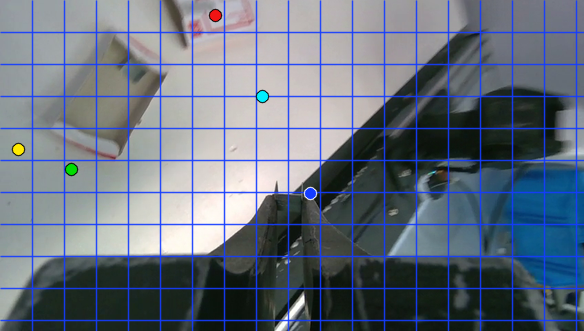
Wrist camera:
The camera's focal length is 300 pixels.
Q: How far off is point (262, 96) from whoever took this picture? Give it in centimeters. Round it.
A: 27
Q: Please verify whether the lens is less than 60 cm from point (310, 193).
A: Yep.
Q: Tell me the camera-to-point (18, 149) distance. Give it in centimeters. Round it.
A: 17
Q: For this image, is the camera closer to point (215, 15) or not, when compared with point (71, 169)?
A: Nope.
